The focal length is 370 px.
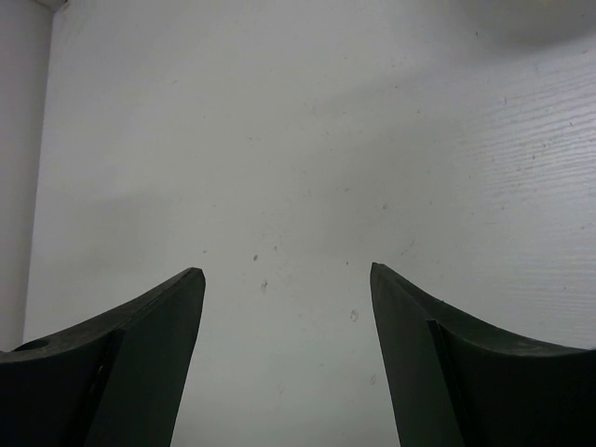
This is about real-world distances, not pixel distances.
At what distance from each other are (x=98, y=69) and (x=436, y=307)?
63.9cm

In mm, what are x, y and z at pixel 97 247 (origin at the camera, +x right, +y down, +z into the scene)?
(-279, 29, 504)

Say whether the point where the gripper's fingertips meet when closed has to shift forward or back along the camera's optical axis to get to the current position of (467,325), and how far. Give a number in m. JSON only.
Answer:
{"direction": "back", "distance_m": 0.065}

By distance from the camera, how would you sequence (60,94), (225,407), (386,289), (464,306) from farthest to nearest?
(60,94) → (225,407) → (464,306) → (386,289)

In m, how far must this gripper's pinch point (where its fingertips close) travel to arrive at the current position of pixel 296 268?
0.160

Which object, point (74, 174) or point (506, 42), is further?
point (74, 174)

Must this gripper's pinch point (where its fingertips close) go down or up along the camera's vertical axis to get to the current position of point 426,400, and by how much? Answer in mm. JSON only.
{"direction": "down", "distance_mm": 22}

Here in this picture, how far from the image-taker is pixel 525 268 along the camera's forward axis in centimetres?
21.4

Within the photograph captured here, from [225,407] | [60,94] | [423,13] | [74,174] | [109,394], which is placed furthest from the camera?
[60,94]

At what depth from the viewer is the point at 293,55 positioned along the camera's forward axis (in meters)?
0.335

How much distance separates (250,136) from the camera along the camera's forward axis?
1.167 ft

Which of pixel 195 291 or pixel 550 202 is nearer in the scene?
pixel 195 291

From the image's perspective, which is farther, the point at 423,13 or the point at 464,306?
the point at 423,13

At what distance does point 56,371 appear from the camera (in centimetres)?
6.0

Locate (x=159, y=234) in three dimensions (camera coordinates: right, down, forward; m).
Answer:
(-0.161, 0.009, 0.423)

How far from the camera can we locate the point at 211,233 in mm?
373

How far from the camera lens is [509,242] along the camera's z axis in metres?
0.220

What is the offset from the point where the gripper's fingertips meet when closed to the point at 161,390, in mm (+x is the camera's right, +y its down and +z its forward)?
(-34, 28, -45)

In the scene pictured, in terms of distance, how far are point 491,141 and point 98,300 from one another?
491mm

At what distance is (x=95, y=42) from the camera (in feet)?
1.906

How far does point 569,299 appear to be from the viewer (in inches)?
7.89

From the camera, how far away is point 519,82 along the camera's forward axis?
22.6 centimetres

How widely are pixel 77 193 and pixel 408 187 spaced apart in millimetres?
511

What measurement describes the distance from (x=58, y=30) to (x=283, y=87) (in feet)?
1.974

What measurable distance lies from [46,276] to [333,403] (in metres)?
0.541

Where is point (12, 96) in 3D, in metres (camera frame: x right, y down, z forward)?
(-0.529, -0.239, 0.671)
